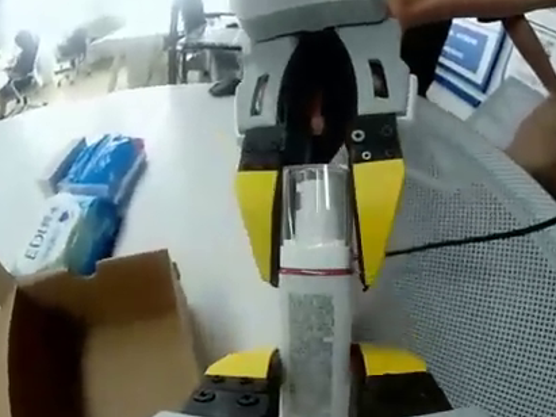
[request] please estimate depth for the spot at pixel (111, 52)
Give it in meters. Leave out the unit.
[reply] 1.828
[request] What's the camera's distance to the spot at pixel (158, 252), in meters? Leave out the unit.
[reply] 0.201
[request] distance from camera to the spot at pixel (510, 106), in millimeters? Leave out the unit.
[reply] 699
